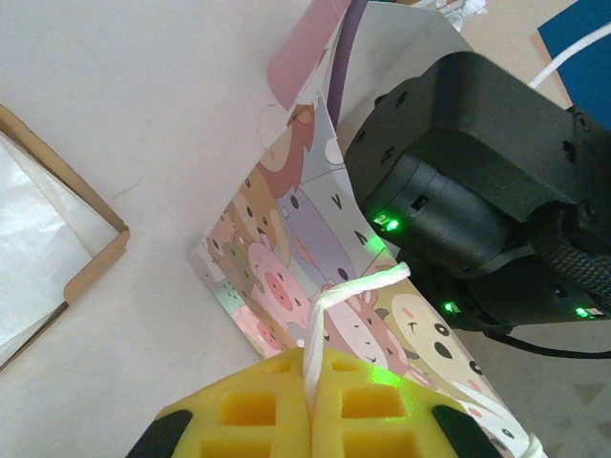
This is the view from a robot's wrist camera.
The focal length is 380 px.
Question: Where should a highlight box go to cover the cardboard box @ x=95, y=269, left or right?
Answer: Left

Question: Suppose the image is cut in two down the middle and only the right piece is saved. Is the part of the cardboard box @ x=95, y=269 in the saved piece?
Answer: No

